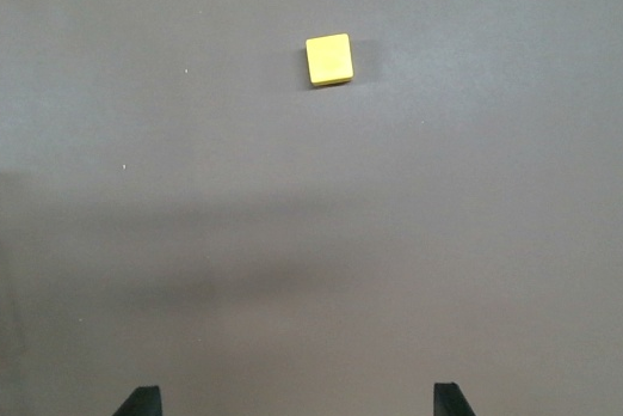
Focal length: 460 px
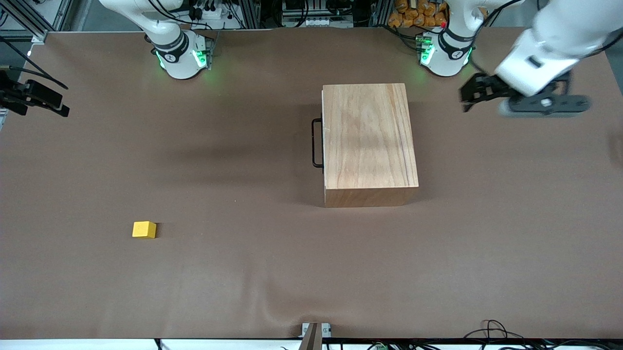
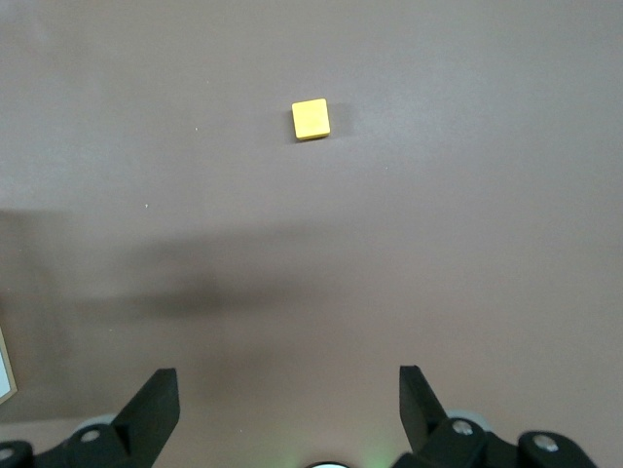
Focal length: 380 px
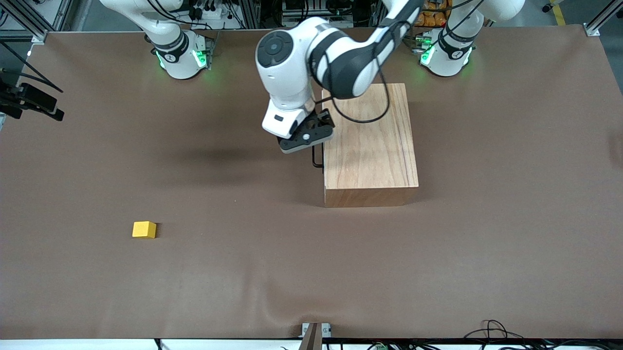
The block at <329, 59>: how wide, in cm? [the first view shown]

5.1

